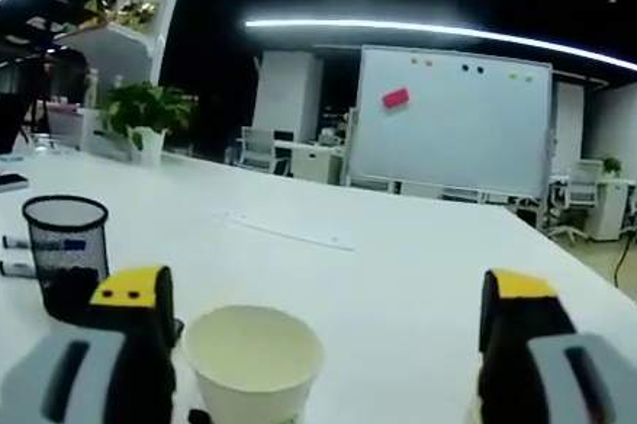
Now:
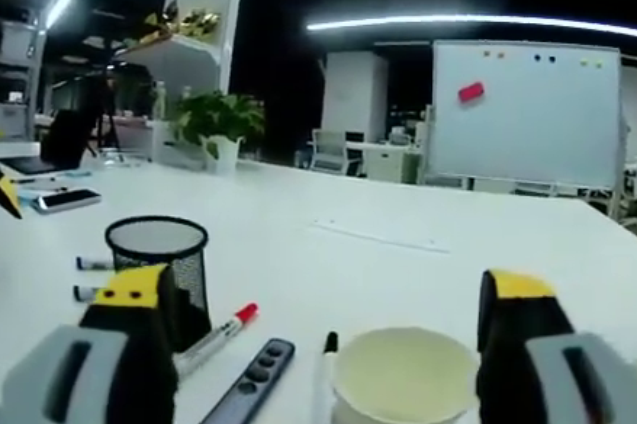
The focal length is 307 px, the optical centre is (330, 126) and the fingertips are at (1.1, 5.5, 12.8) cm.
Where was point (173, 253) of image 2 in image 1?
[76, 226]
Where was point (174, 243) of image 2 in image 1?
[78, 218]
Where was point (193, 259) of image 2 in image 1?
[94, 233]
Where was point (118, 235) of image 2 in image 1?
[32, 211]
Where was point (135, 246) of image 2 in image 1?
[44, 219]
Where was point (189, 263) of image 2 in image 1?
[90, 237]
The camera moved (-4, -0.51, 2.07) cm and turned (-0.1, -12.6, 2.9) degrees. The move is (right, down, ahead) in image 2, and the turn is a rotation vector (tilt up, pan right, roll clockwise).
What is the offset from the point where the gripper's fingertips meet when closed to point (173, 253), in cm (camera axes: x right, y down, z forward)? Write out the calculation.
Same point in image 1: (76, 226)
Lens distortion: too large to triangulate
Estimated depth ≈ 17.8 cm
Right of the camera ≈ -10.8 cm
Down from the camera ≈ 8.7 cm
Offset = (right, down, depth) − fingertips = (-10.8, 8.7, 17.8) − (1.1, 5.5, 12.8) = (-11.9, 3.2, 5.0) cm
Between the fingers? no
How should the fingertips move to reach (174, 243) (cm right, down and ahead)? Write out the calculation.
Same point in image 1: (78, 218)
Lens distortion: too large to triangulate
Estimated depth ≈ 24.1 cm
Right of the camera ≈ -14.3 cm
Down from the camera ≈ 10.7 cm
Offset = (right, down, depth) − fingertips = (-14.3, 10.7, 24.1) − (1.1, 5.5, 12.8) = (-15.4, 5.2, 11.3) cm
Between the fingers? no
